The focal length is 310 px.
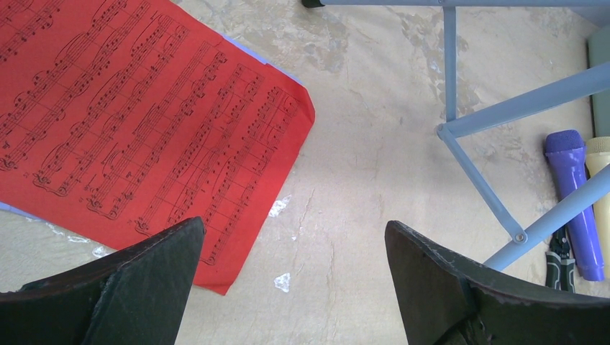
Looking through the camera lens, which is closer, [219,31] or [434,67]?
[219,31]

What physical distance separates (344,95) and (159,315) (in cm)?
29.9

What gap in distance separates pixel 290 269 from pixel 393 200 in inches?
5.70

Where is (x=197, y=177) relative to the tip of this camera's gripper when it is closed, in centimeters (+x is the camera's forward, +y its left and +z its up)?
(12.4, 9.1, 2.1)

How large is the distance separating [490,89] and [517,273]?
0.27 meters

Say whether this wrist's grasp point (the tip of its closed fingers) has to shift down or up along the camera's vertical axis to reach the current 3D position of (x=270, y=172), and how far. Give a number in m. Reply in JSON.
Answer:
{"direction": "up", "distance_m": 0.025}

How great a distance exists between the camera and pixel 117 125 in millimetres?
253

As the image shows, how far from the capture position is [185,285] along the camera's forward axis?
0.413ft

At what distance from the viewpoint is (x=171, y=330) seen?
0.373 feet

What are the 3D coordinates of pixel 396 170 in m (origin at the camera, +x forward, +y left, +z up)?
(0.367, -0.104, 0.004)

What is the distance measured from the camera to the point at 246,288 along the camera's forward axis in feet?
0.91

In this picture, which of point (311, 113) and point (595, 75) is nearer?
point (595, 75)

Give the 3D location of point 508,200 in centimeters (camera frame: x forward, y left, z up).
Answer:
(44.5, -28.8, -3.9)

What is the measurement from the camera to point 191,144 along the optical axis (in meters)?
0.28

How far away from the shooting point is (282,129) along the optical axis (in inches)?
12.18

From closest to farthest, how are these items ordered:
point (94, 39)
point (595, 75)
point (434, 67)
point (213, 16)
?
point (595, 75)
point (94, 39)
point (213, 16)
point (434, 67)

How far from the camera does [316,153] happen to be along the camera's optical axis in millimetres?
326

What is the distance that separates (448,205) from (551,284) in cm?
21.4

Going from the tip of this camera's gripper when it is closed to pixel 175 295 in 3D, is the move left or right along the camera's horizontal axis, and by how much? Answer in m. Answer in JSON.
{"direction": "left", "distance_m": 0.043}

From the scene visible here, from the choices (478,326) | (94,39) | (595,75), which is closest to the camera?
(478,326)

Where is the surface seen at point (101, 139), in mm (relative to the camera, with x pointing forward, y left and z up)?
(246, 166, 28)

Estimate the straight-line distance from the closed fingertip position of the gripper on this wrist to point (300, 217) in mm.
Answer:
161

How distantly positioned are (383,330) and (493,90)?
0.39 m

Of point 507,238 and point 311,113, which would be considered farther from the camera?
point 507,238

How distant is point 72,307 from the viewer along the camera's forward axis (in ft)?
0.21

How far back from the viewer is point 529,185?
47.2 cm

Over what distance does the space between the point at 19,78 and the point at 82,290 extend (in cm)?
25.1
